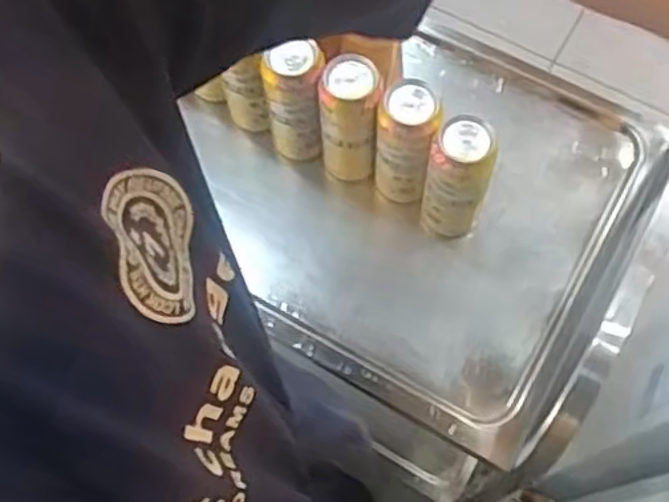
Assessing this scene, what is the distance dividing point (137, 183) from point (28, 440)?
10.1 centimetres

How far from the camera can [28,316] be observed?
23.7cm

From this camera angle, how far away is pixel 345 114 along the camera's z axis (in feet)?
2.661

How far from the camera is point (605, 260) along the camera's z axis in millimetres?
872

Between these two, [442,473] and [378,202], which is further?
[442,473]

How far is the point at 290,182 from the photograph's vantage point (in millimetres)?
932

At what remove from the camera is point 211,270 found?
1.136 ft

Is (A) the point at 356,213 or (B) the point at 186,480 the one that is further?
(A) the point at 356,213

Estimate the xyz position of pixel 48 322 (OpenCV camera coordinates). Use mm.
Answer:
(-88, 22, 243)

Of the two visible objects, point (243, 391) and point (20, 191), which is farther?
point (243, 391)

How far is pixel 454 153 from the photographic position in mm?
758

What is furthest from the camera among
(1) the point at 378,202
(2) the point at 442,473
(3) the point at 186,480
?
(2) the point at 442,473

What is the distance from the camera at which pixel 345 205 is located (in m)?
0.938

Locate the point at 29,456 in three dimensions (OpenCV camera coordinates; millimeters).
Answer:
(-88, 60, 230)

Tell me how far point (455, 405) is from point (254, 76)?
419mm

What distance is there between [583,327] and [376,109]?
32.7 cm

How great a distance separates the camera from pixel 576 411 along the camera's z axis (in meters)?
0.734

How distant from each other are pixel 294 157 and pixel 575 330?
381 millimetres

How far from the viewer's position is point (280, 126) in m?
0.880

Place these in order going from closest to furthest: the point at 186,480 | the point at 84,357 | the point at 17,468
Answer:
the point at 17,468 → the point at 84,357 → the point at 186,480

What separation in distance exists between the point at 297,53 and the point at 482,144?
211 millimetres

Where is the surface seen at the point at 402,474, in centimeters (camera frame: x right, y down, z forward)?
(11.8, 38.6, 135.0)
